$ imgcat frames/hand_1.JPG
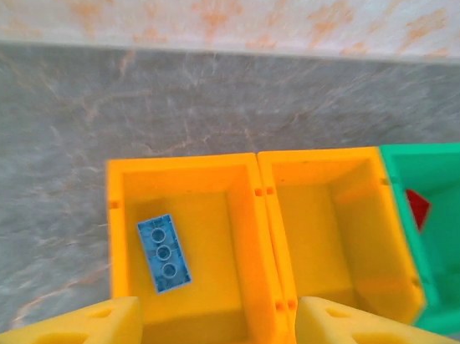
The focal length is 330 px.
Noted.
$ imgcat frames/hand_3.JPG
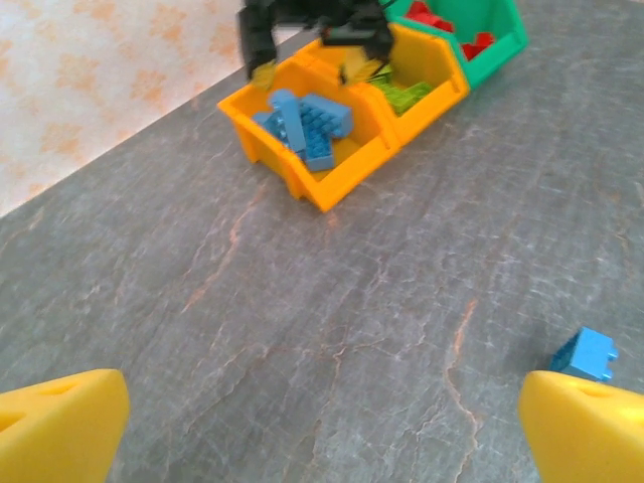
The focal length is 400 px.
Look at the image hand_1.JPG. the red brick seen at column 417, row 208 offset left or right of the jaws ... Right 22 cm
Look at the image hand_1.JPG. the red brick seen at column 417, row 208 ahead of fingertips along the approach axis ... 25 cm
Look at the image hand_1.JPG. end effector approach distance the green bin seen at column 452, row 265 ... 22 cm
